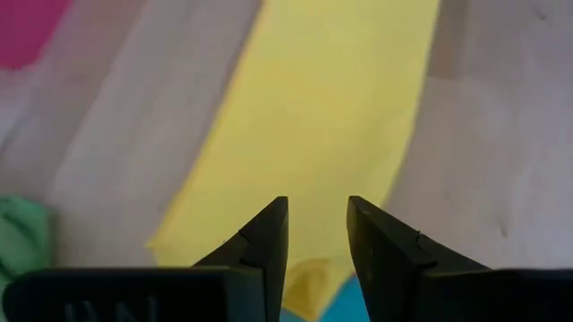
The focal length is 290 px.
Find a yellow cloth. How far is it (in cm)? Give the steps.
Position in the image: (307, 142)
Opposite edges: (225, 99), (394, 175)
Apparent size = √((394 - 225)² + (175 - 99)²) = 185 px
Real size ≈ 14.6 cm
Distance = focal length × real size / apparent size = 290 × 14.6 / 185 = 22.9 cm
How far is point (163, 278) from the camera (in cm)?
3.4
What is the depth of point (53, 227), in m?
0.20
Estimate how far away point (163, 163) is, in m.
0.22
